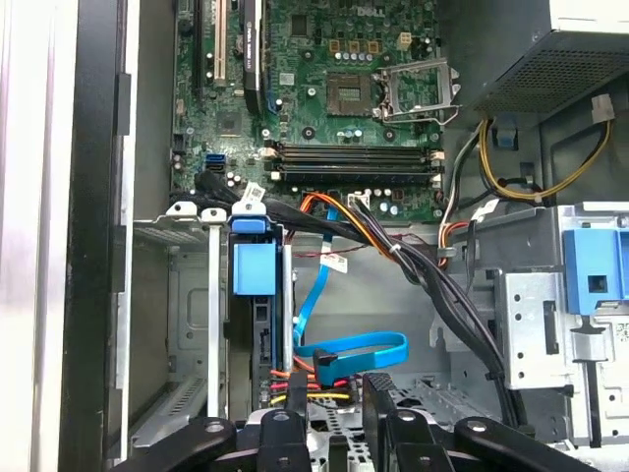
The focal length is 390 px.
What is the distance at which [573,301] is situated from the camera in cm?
20.4

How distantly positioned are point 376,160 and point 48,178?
0.295m

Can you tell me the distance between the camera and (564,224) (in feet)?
0.699

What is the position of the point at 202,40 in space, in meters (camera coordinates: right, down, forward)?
(-0.099, -0.181, 0.347)

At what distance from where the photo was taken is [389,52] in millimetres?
367

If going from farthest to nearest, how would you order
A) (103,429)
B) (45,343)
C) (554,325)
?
(45,343)
(554,325)
(103,429)

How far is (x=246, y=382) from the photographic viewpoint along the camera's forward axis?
20.0 cm

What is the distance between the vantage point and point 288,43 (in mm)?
361

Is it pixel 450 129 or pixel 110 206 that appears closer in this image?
pixel 110 206

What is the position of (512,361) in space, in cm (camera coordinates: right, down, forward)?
(10.5, 6.3, 20.3)

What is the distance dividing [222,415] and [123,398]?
0.158 ft

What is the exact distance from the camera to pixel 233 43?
0.352m

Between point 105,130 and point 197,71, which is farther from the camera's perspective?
point 197,71

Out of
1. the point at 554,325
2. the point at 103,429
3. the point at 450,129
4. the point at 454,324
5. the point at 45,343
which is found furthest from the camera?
the point at 450,129

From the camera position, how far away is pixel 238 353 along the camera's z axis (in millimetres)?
200

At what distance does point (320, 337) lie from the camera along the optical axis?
1.170 feet

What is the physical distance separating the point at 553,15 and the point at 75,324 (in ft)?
1.009

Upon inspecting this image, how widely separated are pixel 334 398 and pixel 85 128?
0.614 ft

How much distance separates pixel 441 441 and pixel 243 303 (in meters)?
0.121

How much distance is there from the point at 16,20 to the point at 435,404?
0.500 meters

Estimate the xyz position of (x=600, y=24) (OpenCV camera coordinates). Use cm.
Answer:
(17.1, -12.9, 22.9)

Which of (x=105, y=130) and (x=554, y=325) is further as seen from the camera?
(x=554, y=325)

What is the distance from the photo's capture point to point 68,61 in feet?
1.175
